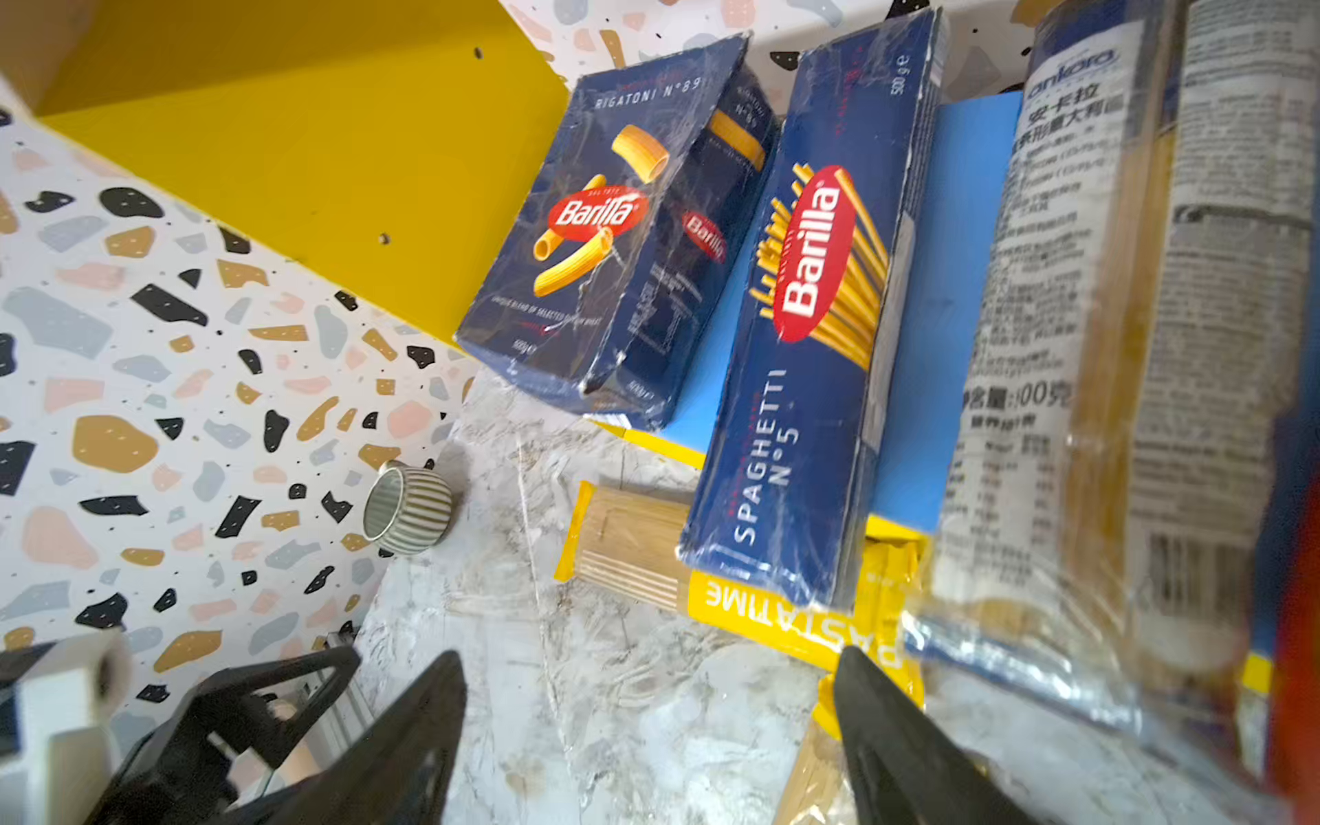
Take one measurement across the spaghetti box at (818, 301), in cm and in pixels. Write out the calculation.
Actual size: about 7.3 cm
Edges: (742, 288), (903, 316)
Size in the image = sqrt((903 - 742)^2 + (316 - 288)^2) = 163 px
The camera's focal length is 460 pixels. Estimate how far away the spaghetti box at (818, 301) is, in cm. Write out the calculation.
Depth = focal length * actual size / size in the image = 460 * 7.3 / 163 = 20.6 cm
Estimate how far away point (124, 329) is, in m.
0.486
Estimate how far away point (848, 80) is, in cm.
22.8
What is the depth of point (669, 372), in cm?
24.6
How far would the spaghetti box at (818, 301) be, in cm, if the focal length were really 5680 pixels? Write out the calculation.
Depth = focal length * actual size / size in the image = 5680 * 7.3 / 163 = 254.4 cm
